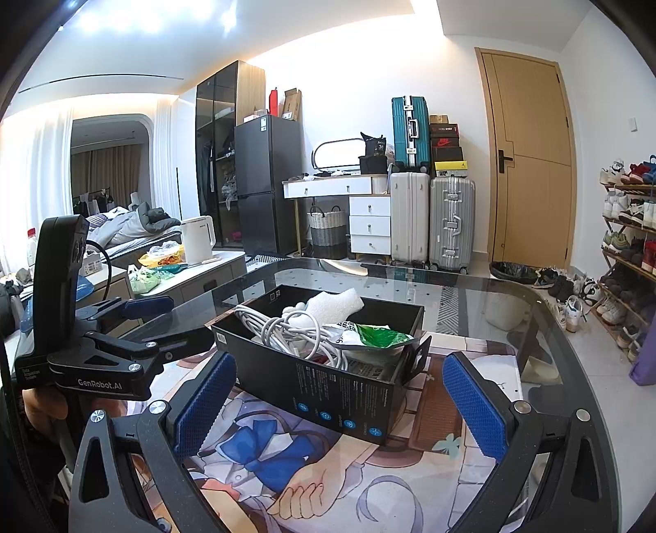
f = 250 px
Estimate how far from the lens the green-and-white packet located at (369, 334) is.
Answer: 0.19 meters
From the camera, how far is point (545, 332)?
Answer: 0.30 meters
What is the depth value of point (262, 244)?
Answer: 2.46 meters
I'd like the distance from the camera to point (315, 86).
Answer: 2.07 meters
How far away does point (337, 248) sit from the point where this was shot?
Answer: 2.26 meters
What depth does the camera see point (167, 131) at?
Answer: 2.42 meters
